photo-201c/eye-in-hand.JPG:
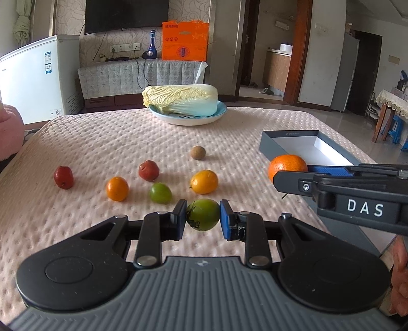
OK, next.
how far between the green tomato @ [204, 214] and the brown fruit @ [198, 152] 19.9 cm
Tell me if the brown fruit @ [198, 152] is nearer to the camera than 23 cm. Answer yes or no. no
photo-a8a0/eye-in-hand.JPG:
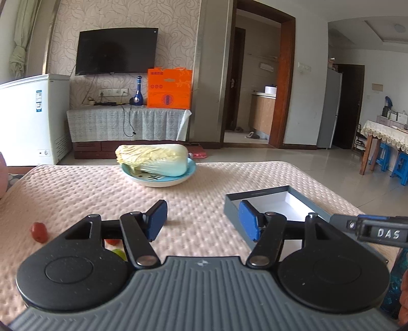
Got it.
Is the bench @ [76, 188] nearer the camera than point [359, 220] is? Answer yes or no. no
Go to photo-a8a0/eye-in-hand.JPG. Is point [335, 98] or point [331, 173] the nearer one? point [331, 173]
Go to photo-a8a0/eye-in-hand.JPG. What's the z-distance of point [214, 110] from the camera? 222.3 cm
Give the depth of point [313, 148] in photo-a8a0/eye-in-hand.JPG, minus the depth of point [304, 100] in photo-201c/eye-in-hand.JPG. 41.3 cm
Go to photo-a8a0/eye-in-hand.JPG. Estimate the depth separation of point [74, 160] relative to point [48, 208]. 130.6 cm
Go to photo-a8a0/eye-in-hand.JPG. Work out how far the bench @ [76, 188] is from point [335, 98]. 377.2 cm
